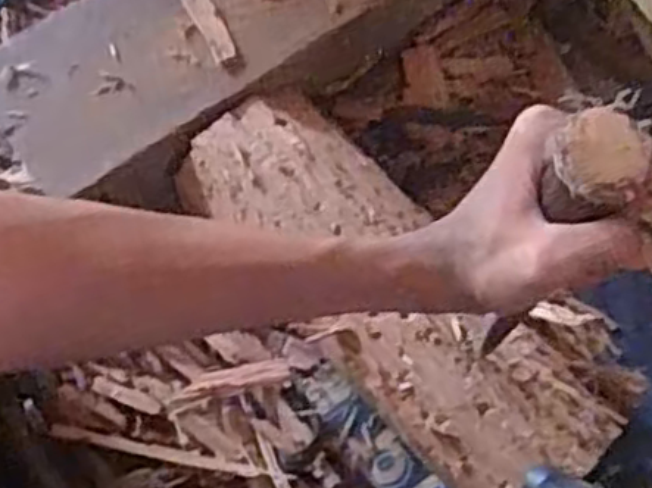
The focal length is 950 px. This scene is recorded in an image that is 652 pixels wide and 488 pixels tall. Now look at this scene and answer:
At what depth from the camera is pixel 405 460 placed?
585 mm

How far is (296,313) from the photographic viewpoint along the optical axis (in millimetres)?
413

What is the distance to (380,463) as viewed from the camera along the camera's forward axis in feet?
1.908

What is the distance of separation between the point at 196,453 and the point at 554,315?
224mm

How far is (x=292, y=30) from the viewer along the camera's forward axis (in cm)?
61.8

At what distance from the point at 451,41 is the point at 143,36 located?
0.219m

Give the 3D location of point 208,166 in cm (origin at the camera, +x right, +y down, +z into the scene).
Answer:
(-7.2, -4.7, 58.8)

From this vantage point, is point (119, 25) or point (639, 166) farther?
point (119, 25)

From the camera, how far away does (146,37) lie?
611mm

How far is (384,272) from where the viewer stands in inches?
16.01

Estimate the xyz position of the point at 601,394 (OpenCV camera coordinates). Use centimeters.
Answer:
(16.6, 9.1, 56.4)

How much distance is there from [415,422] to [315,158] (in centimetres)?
17.3

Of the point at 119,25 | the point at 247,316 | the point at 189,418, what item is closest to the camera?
the point at 247,316

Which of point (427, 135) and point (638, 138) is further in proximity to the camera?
point (427, 135)

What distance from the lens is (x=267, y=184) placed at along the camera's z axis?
58.2cm

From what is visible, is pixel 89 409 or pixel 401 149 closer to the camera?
pixel 89 409

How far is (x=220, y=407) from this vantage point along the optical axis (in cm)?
56.1

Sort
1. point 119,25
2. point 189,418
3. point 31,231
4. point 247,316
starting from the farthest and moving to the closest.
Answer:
point 119,25 → point 189,418 → point 247,316 → point 31,231

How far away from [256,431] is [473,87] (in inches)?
11.89

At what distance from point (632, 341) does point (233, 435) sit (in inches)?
10.55

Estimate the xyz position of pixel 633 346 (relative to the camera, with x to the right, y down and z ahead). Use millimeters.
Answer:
(203, 68, 618)

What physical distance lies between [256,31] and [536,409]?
0.967 ft

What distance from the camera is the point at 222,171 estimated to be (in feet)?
1.921
